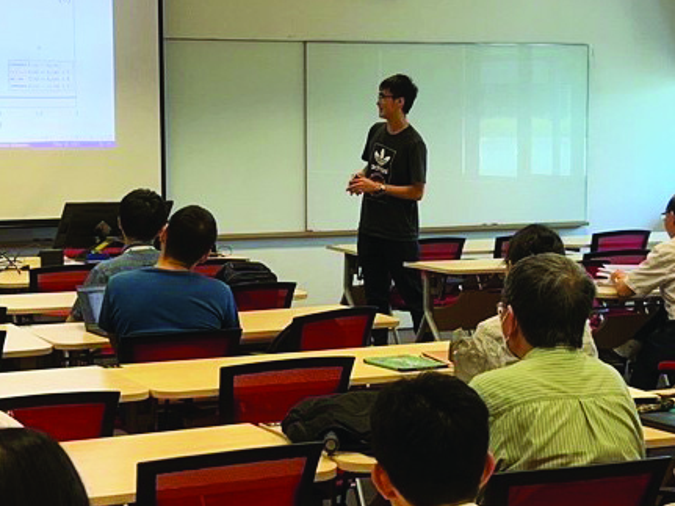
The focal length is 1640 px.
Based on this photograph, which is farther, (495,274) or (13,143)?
(13,143)

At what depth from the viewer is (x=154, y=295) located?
627 centimetres

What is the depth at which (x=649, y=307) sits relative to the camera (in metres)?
8.42

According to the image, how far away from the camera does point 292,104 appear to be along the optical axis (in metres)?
13.2

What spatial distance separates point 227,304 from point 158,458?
87.2 inches

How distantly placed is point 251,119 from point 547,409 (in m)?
9.40

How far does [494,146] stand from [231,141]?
7.79 ft

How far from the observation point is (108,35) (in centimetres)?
1238

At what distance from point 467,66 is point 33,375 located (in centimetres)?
857

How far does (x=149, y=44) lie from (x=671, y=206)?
538cm

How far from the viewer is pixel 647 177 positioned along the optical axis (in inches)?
579

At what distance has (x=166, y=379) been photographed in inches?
221

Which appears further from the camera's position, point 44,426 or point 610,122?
point 610,122

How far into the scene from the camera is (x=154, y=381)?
5570 millimetres

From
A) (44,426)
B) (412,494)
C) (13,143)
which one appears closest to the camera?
(412,494)

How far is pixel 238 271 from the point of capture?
897 cm

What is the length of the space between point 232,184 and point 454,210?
2.00 m

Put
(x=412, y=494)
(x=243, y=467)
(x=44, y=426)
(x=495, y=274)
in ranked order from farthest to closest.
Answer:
1. (x=495, y=274)
2. (x=44, y=426)
3. (x=243, y=467)
4. (x=412, y=494)

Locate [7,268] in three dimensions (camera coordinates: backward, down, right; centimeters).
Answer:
(-1014, 10, -200)

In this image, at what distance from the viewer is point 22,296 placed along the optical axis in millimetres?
8364

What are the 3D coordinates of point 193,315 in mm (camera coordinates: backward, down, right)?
(-6331, 241, -550)

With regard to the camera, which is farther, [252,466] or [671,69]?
[671,69]

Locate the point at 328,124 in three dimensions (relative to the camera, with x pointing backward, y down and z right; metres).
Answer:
(-13.40, -1.04, -0.07)
